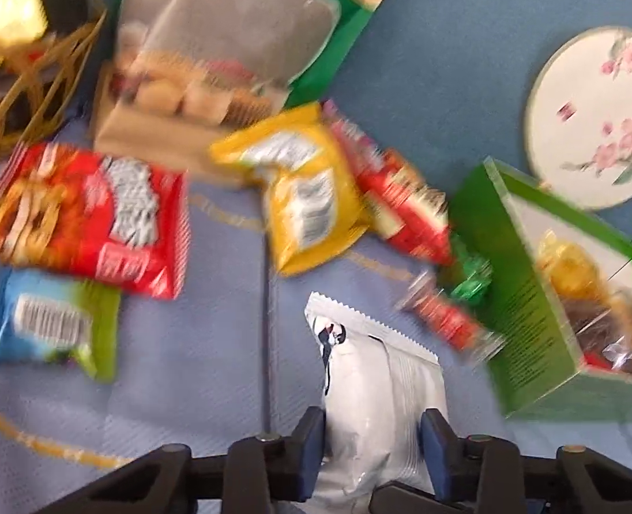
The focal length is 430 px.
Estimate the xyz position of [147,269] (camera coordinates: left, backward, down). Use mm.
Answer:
(75, -181, 3)

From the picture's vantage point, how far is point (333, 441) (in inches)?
5.13

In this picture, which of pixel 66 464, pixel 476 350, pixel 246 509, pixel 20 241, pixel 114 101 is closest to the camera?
pixel 246 509

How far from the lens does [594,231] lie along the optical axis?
402mm

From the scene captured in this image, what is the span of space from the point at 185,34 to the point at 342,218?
14.8cm

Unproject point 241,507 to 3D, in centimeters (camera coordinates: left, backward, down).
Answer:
(1.5, -6.7, 4.4)

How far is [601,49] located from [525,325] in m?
0.269

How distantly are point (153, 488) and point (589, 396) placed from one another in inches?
10.49

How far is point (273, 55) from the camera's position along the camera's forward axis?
0.244 meters

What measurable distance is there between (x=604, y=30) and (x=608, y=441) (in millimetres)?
360

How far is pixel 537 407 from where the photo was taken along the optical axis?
234 mm

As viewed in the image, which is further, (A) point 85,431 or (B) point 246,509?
(A) point 85,431

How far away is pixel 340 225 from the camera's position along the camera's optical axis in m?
0.260

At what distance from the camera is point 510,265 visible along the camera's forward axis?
0.280 metres

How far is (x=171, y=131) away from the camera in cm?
24.4

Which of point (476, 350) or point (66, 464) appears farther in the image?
point (476, 350)

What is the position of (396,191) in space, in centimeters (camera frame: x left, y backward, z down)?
(-5.2, -28.0, -4.4)

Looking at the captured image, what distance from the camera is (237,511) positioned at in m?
0.066

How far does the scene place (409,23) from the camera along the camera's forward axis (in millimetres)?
295

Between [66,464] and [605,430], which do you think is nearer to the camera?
[66,464]

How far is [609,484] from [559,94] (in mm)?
359

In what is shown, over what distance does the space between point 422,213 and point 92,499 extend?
255mm

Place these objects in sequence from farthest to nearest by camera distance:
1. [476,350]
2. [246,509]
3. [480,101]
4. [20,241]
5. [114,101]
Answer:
[480,101]
[476,350]
[114,101]
[20,241]
[246,509]
